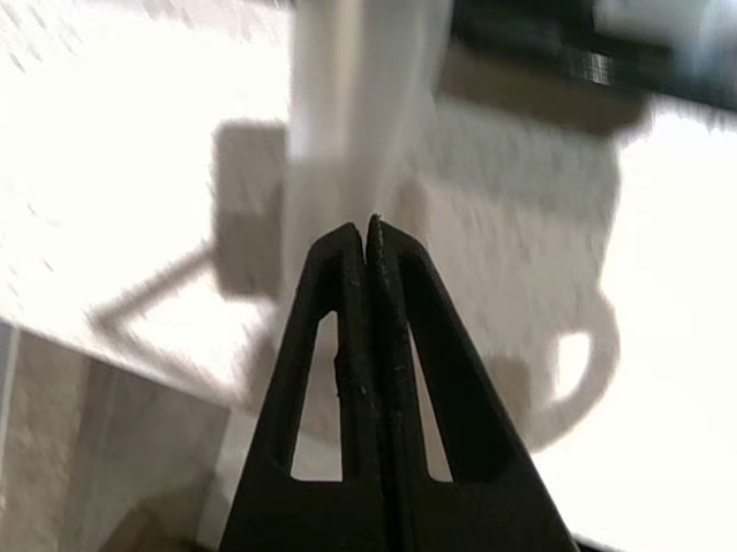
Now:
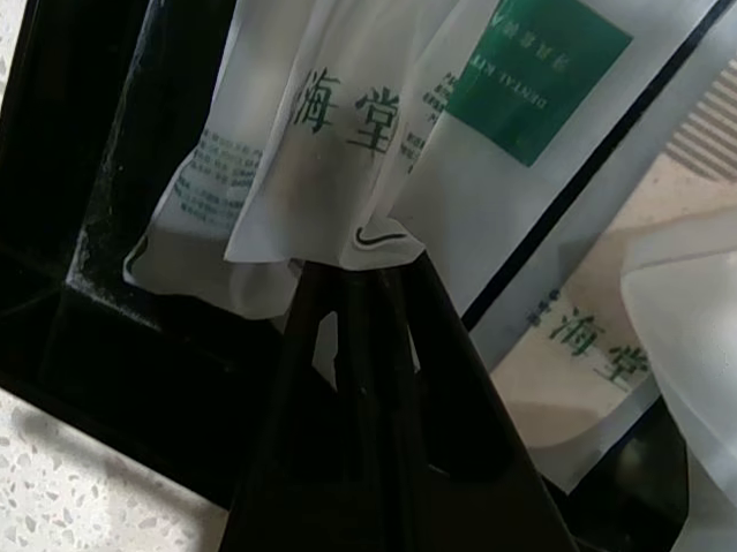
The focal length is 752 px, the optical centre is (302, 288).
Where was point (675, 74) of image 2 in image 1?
out of view
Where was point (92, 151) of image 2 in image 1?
out of view
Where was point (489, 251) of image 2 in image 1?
out of view
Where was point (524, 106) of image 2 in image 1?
out of view
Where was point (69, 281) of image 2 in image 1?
out of view
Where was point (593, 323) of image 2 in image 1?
out of view
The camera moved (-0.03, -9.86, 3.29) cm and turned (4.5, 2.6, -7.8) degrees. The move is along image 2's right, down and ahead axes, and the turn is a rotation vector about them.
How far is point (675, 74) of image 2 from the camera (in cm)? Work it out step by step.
In image 1: out of view, so can't triangulate
Depth by eye: about 13.6 cm
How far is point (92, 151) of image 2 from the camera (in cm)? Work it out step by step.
In image 1: out of view, so can't triangulate
Depth by eye: about 17.1 cm
